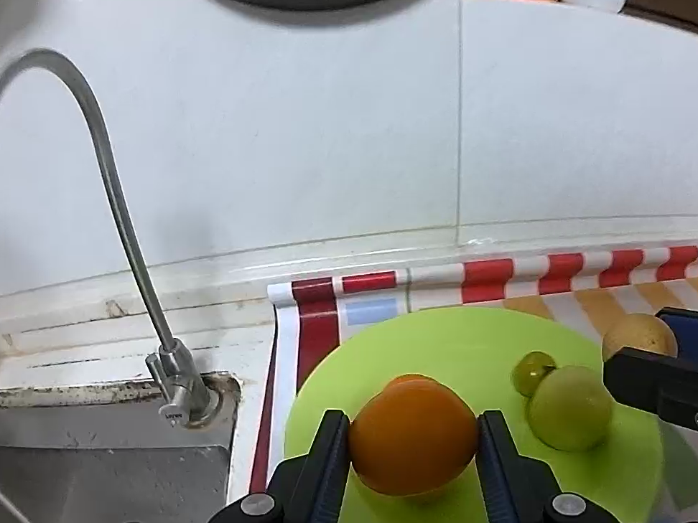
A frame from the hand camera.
Query: If a portrait-mode effect kept the foreground crisp and blurred the background, which of the small green fruit near (570, 407) or the orange near (415, 436) would end up blurrier?
A: the small green fruit
B: the orange
Result: A: the small green fruit
Query: Suppose wrapping paper unrolled sideways across the frame reached the small green fruit near (570, 407) first and the orange near (415, 436) second. Which edge, right or left, did it start at?
A: left
B: right
Result: B: right
Query: If you average the pixel positions of the orange near (415, 436) and the small green fruit near (570, 407), is the result to the left or right of the small green fruit near (570, 407)?
A: right
B: left
Result: B: left
Query: Would an on-camera flash light the orange near (415, 436) less strongly than the small green fruit near (570, 407)?
A: no
B: yes
Result: A: no
